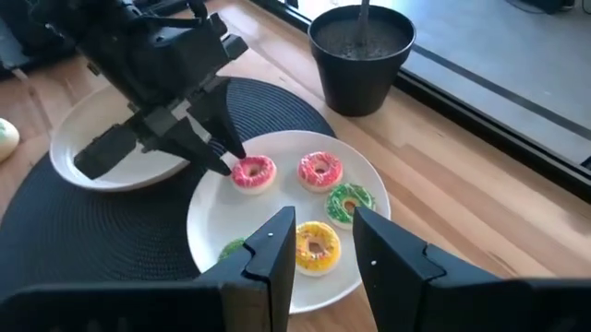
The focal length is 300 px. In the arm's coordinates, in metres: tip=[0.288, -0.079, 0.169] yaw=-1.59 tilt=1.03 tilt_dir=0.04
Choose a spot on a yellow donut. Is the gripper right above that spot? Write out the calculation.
Yellow donut: at (317, 248)
Going straight down, the gripper lands at: (336, 322)
Error right in the image ≈ -0.013 m
Error up in the image ≈ 0.057 m
Image right, in the arm's axes = (cos(yaw), sin(yaw)) = (cos(-1.59), sin(-1.59)) = (-0.019, -1.000)
Image up, in the arm's axes = (-sin(yaw), cos(yaw)) = (1.000, -0.019)
Move = error right × image right + error up × image up = -0.013 × (-0.019, -1.000) + 0.057 × (1.000, -0.019) = (0.057, 0.012) m
Goal = tip + move = (0.288, -0.079) + (0.057, 0.012) = (0.345, -0.067) m
Length of the move = √(0.057² + 0.012²) = 0.058 m
Lined up (within 0.02 m)? 0.058 ≥ 0.02, so no
